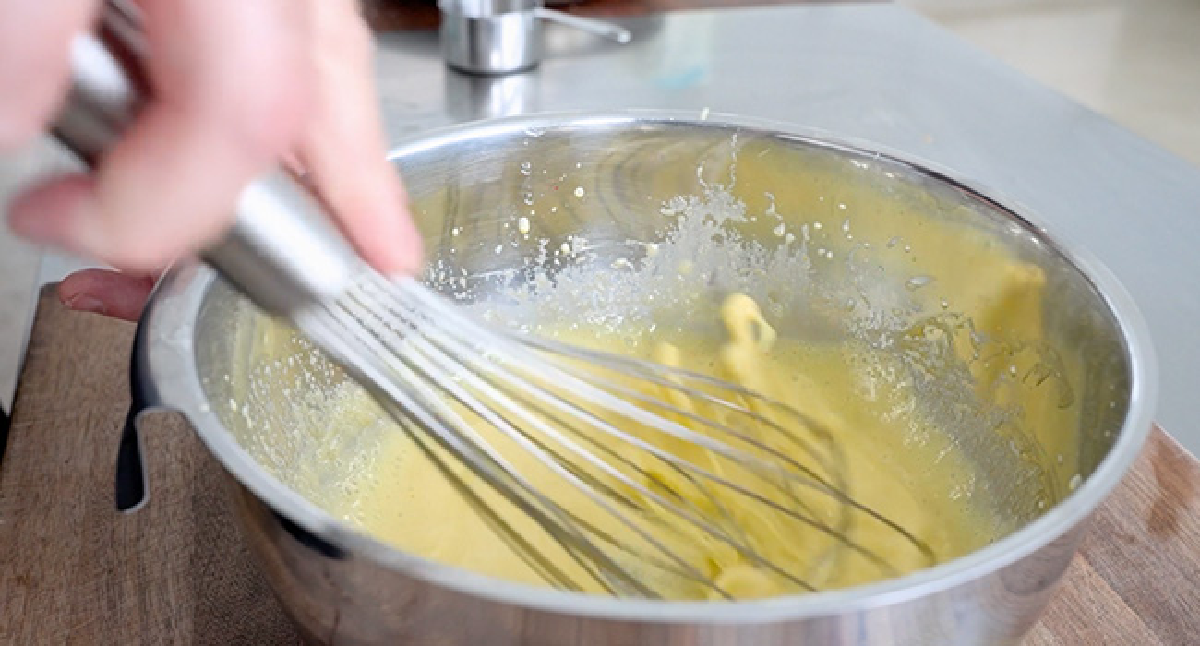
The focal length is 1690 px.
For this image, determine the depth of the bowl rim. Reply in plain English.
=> Somewhere near 33 centimetres.
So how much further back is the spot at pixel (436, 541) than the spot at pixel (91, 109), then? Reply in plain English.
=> About 14 centimetres further away.
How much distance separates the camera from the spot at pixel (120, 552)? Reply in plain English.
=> Depth: 45 centimetres.
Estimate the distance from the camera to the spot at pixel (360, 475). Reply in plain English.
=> About 48 centimetres from the camera.
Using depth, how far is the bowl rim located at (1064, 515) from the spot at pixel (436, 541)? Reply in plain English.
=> They're about 18 centimetres apart.
